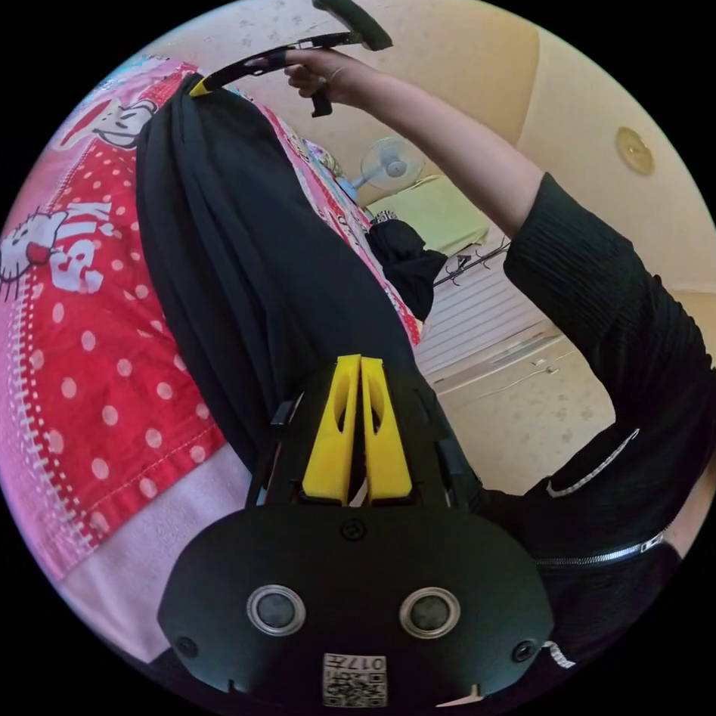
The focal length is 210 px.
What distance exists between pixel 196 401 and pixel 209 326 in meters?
0.043

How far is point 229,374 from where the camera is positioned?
110 mm

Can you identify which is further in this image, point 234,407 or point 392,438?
point 234,407

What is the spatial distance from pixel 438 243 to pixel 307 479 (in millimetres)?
2719

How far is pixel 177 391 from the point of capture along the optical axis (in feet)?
0.277

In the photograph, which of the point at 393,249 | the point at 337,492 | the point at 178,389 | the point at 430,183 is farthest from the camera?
the point at 430,183

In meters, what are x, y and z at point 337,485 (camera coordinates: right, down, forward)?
(-0.007, 0.041, 0.062)

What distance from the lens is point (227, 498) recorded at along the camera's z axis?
8.9 centimetres

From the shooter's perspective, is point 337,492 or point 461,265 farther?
point 461,265

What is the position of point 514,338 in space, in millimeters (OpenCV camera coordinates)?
(2062, -272, 2350)

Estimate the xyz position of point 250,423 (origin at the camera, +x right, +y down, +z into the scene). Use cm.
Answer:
(-6.4, 3.9, 11.3)

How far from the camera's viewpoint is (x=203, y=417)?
0.094 metres

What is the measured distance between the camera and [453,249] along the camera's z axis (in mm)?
2272

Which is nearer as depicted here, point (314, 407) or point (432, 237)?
point (314, 407)

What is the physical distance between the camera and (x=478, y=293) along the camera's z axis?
2.463 meters

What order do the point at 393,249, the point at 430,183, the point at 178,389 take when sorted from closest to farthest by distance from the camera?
the point at 178,389, the point at 393,249, the point at 430,183

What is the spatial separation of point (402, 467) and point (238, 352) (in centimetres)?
11.2

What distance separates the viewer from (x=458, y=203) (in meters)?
2.017

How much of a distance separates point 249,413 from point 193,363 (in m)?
0.044

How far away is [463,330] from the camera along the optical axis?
8.800ft

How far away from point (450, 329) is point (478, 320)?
408mm

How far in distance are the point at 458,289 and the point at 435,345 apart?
85.6 cm

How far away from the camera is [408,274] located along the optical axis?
0.866 metres
